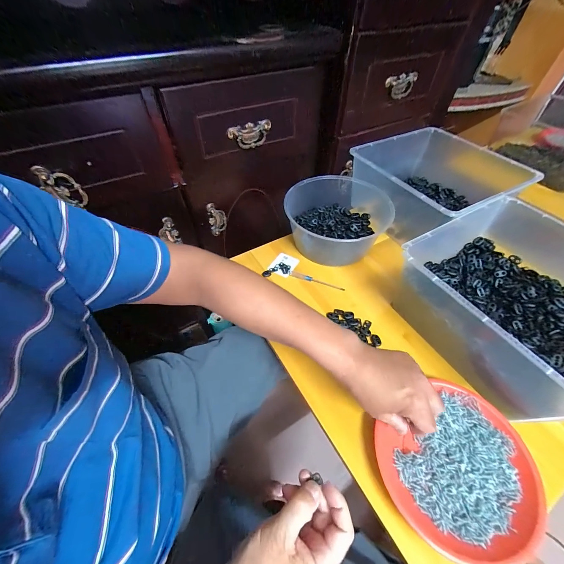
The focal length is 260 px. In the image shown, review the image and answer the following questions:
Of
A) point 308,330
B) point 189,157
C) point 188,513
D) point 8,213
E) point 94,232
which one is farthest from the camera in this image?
point 189,157

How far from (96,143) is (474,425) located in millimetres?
695

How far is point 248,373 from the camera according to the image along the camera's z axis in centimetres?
49.9

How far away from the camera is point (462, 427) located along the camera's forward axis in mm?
363

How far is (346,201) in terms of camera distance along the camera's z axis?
2.323ft

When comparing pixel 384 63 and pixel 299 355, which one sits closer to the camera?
pixel 299 355

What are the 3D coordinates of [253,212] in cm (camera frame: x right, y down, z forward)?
(-7.6, -18.1, 67.7)

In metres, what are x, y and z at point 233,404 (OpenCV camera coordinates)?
(-0.092, 0.230, 0.485)

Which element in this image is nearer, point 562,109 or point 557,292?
point 557,292

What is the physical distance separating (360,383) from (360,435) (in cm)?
13.2

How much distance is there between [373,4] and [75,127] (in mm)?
528

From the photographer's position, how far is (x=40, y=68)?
0.31 m

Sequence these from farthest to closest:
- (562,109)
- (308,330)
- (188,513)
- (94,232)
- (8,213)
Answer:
(562,109)
(188,513)
(308,330)
(94,232)
(8,213)

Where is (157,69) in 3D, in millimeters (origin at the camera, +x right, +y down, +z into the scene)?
(-179, -304, 370)

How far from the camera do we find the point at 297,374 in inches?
16.97

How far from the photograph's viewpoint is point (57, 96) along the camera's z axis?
0.35m

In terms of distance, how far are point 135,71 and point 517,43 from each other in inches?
79.64

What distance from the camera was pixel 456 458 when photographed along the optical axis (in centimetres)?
34.1

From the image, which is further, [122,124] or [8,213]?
[122,124]

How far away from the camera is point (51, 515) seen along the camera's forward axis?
205 mm

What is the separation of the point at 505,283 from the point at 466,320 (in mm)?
151

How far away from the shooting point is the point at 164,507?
30.9 cm

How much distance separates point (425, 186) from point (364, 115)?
0.30 m
